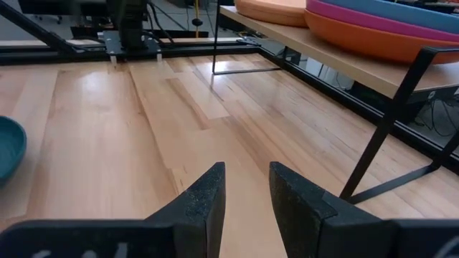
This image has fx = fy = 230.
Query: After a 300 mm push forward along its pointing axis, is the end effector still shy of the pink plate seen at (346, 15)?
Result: nope
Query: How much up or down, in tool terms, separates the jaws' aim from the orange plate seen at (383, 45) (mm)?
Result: up by 54 mm
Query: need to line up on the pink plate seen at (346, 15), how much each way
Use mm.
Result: right by 106 mm, up by 82 mm
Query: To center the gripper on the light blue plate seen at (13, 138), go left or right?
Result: left
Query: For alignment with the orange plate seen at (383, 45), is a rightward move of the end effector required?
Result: yep
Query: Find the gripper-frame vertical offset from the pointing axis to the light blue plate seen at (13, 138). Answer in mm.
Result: down by 53 mm
